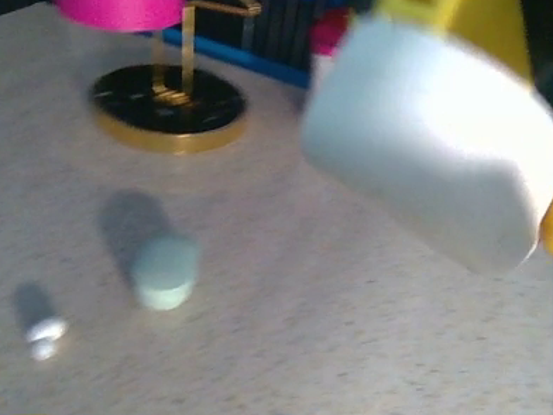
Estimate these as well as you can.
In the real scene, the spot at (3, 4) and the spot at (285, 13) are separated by 35 centimeters, point to point.
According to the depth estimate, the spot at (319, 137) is 9 centimeters from the camera.
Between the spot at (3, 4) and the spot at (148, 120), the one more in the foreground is the spot at (148, 120).
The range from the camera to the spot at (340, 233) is 47 centimeters.
